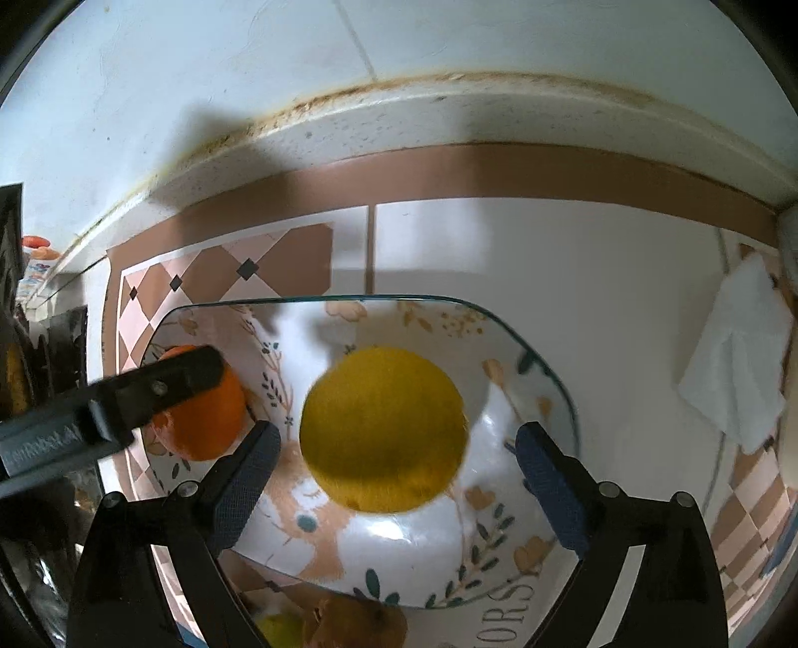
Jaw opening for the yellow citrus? 55 mm.
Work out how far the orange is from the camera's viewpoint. 129 mm.
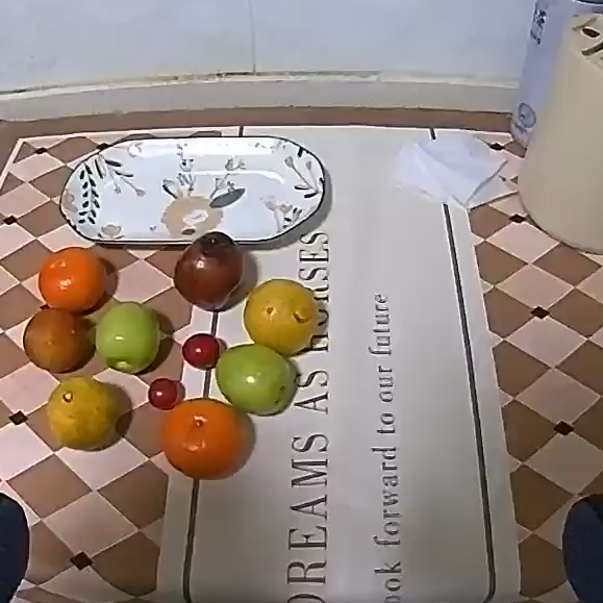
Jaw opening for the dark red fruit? 57 mm.
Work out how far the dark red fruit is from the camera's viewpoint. 555 mm.
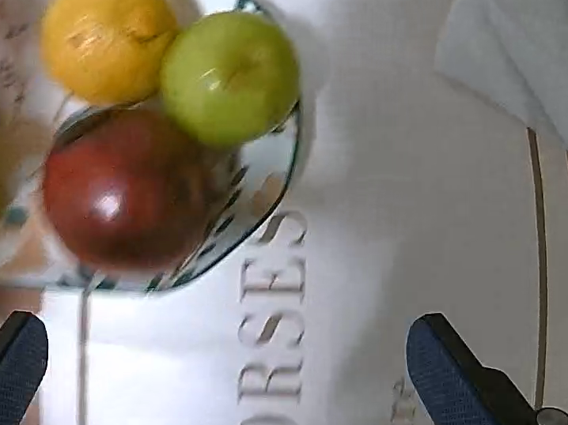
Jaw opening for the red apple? 57 mm.
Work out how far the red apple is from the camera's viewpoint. 160 mm.
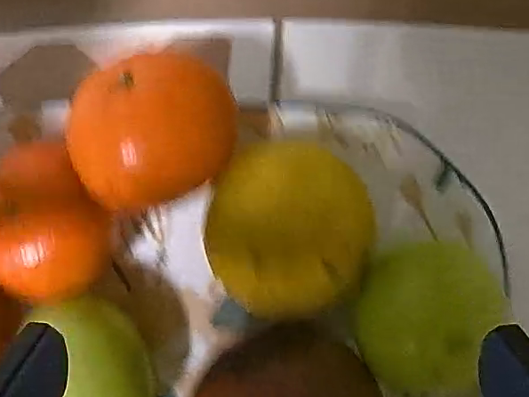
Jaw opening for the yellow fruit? 59 mm.
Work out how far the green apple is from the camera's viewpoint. 162 mm.
